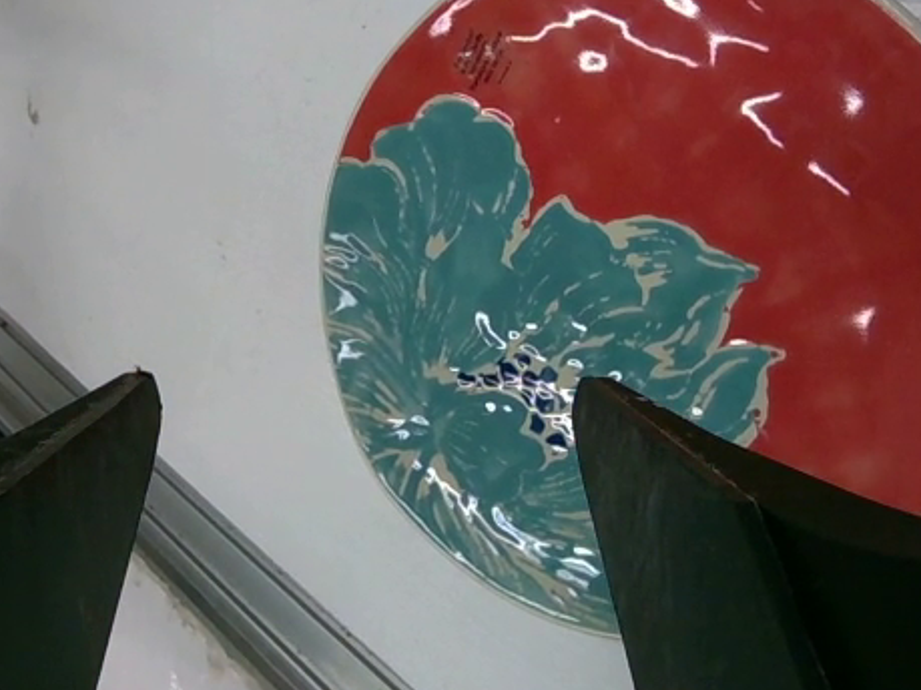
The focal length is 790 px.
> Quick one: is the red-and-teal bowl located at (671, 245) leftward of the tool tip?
nope
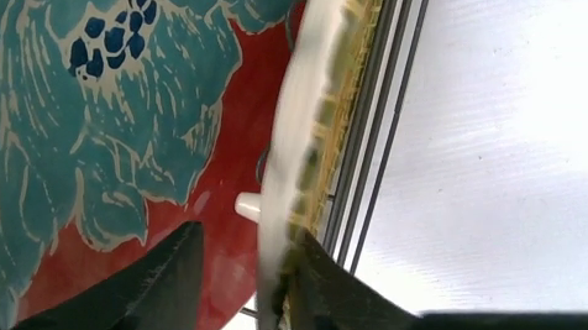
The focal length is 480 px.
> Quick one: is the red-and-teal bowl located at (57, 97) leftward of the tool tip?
yep
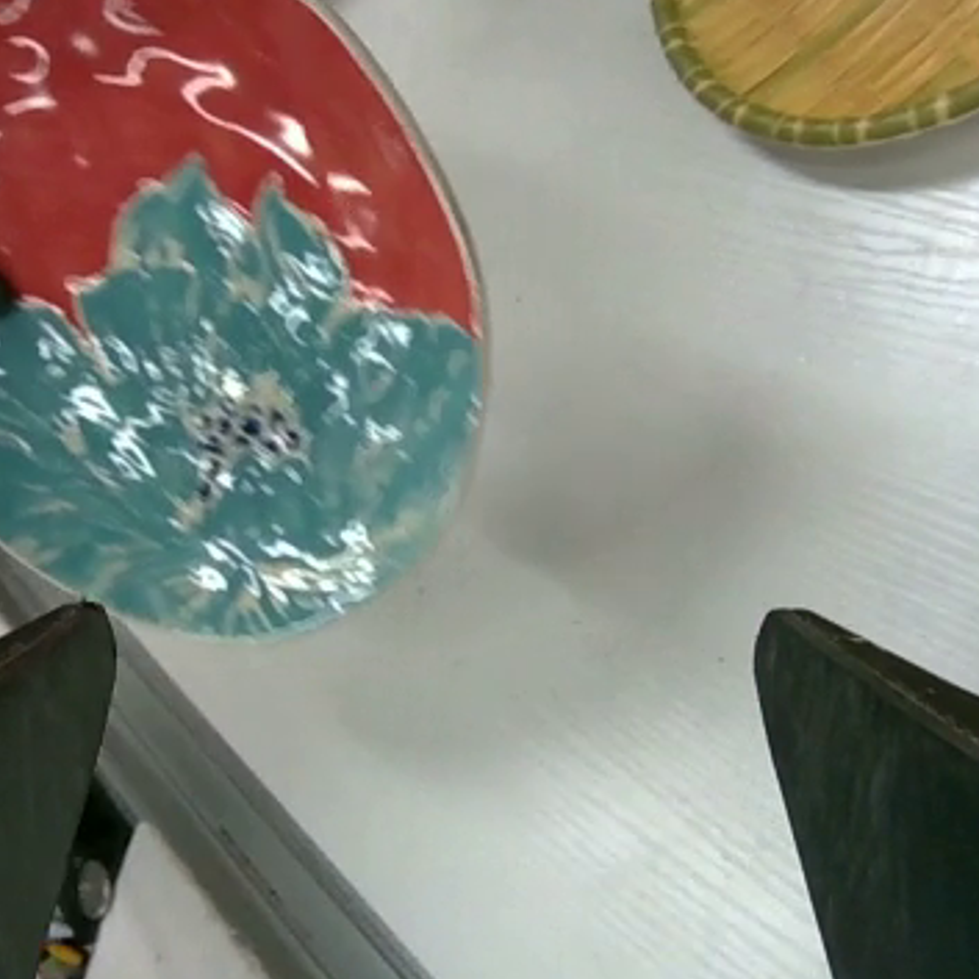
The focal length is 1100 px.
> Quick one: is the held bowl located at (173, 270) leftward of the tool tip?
yep
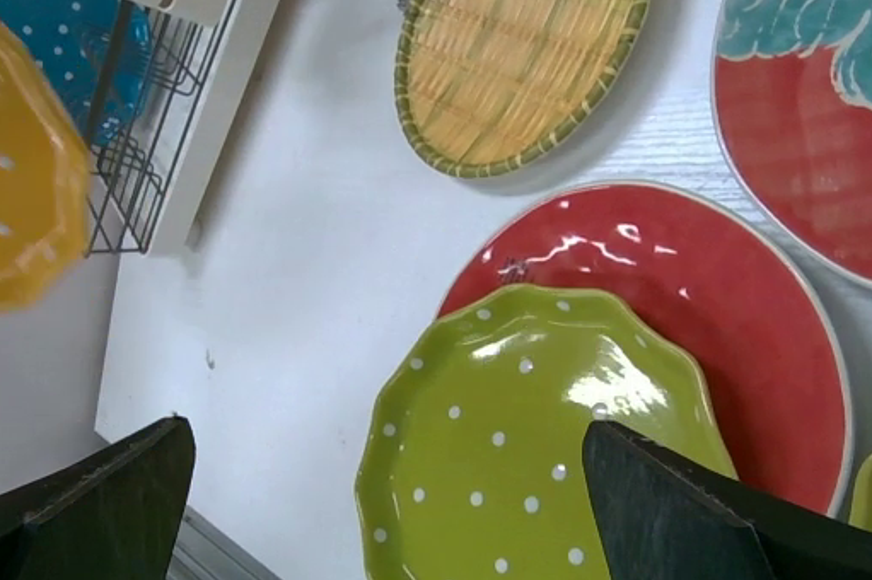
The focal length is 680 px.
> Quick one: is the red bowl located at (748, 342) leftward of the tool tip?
nope
